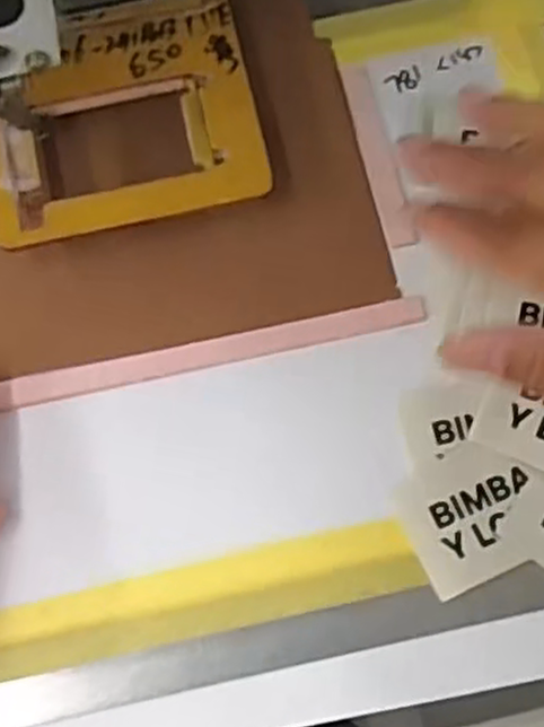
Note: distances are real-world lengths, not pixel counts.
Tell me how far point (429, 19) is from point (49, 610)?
0.284 metres

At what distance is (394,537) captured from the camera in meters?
0.285

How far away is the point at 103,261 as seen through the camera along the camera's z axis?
320 mm

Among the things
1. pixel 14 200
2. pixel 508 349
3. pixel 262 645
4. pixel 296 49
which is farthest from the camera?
pixel 296 49

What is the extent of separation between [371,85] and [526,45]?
0.066 metres

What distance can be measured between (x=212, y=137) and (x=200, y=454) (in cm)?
12.2

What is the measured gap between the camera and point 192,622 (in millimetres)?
274

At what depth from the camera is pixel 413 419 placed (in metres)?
0.298

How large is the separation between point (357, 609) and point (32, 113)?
221mm

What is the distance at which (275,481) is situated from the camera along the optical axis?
0.962ft

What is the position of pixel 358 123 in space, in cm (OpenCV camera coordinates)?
(3.5, -9.7, 34.3)

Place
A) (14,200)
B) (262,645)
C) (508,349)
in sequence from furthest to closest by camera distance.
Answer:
(14,200)
(262,645)
(508,349)

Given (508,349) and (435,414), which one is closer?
(508,349)

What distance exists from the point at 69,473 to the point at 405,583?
12.3 cm

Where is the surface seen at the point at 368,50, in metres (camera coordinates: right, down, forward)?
(0.040, -0.131, 0.357)

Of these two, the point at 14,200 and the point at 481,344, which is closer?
the point at 481,344

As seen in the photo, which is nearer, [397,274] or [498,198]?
[498,198]

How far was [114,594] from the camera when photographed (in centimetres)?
27.6

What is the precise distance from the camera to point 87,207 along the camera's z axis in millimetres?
305

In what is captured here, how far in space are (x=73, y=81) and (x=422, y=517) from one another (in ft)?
0.696

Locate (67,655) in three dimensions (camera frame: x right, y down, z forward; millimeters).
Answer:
(-69, 99, 270)

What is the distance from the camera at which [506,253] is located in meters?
0.253

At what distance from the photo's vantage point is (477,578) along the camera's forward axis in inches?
10.91
